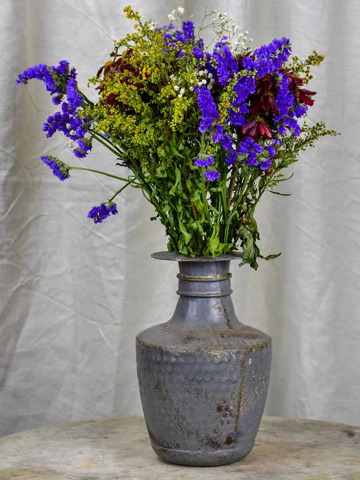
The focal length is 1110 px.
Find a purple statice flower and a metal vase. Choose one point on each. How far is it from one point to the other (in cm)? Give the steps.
Purple statice flower: at (68, 108), depth ≈ 146.0 cm
Metal vase: at (202, 371), depth ≈ 141.7 cm
Gap in the image plane ≈ 38.3 cm
Depth gap = 146.0 − 141.7 = 4.3 cm
Distance = √(gap in the image plane² + depth gap²) = √(38.3² + 4.3²) = 38.5 cm
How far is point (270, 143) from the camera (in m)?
1.445
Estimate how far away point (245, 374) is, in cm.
143.7
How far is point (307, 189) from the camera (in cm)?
193.9
